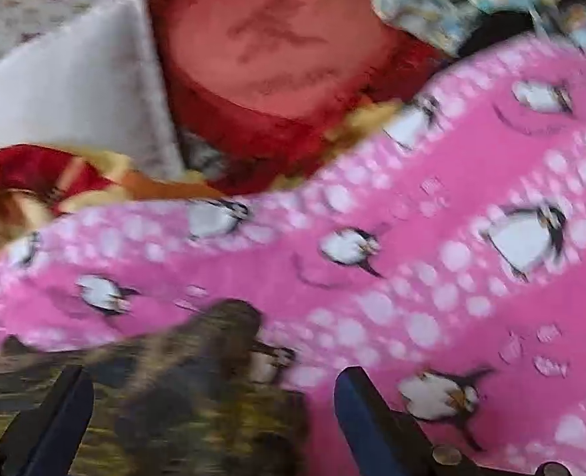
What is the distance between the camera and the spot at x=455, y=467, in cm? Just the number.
7.1
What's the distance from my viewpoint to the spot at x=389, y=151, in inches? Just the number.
12.5
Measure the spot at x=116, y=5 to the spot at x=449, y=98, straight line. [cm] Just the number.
51.5
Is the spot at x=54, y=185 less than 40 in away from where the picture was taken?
Yes.
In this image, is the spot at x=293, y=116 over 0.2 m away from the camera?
Yes.
